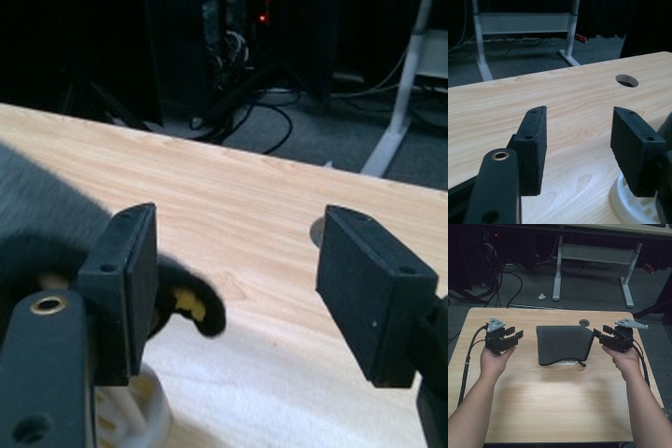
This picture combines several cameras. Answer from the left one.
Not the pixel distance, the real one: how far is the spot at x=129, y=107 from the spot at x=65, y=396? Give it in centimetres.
144.7 centimetres

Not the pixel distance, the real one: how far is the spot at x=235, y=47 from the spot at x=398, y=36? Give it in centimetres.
64.7 centimetres

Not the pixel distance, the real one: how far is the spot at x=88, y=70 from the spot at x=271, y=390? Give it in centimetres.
129.7 centimetres

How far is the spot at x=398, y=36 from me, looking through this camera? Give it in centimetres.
163.5 centimetres

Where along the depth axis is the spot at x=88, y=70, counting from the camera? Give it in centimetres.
129.3 centimetres

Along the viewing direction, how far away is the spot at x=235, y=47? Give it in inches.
67.2 inches

